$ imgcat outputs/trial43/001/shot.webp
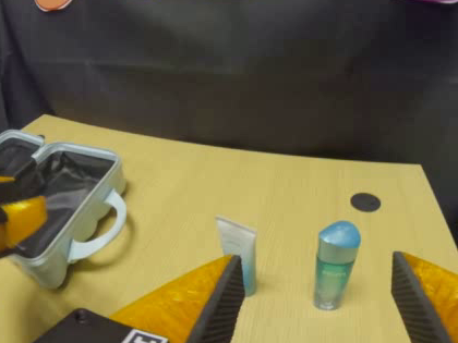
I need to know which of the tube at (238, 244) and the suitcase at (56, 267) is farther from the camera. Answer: The suitcase
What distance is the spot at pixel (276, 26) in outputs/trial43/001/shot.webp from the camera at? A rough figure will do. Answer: Roughly 58 centimetres
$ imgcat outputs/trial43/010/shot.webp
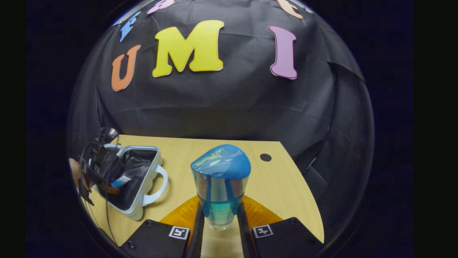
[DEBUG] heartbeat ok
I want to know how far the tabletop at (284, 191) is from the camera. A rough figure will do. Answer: Roughly 36 centimetres
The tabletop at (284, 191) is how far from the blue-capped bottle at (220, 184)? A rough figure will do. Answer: Roughly 40 centimetres
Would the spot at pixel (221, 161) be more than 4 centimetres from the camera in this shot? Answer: Yes
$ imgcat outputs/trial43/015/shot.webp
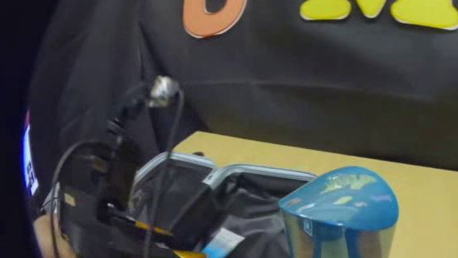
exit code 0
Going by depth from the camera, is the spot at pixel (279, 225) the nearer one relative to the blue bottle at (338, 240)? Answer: No
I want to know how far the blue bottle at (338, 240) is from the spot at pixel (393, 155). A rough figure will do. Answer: Roughly 62 centimetres
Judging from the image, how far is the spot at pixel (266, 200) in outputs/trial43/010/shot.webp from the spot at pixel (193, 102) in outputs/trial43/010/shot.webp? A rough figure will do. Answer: Roughly 56 centimetres
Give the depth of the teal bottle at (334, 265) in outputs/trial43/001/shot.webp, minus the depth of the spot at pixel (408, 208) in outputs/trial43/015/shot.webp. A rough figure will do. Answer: -7 centimetres
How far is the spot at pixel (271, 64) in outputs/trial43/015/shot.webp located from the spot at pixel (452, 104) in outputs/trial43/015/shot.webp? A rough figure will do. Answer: Roughly 48 centimetres
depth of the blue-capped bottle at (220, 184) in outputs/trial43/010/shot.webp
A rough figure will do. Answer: Roughly 8 centimetres
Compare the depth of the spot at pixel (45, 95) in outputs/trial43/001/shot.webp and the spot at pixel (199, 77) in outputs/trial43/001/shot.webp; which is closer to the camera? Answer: The spot at pixel (199, 77) in outputs/trial43/001/shot.webp
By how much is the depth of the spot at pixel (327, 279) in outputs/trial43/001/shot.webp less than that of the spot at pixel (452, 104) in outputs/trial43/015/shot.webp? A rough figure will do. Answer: 6 centimetres
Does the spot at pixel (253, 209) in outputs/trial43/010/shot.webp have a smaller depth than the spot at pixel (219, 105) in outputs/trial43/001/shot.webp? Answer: Yes
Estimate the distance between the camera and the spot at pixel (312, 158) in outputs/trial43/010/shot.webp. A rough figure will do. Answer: Roughly 76 centimetres
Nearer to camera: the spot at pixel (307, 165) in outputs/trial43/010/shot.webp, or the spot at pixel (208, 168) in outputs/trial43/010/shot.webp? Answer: The spot at pixel (208, 168) in outputs/trial43/010/shot.webp
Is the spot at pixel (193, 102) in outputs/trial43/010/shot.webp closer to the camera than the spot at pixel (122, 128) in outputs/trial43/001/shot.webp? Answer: Yes
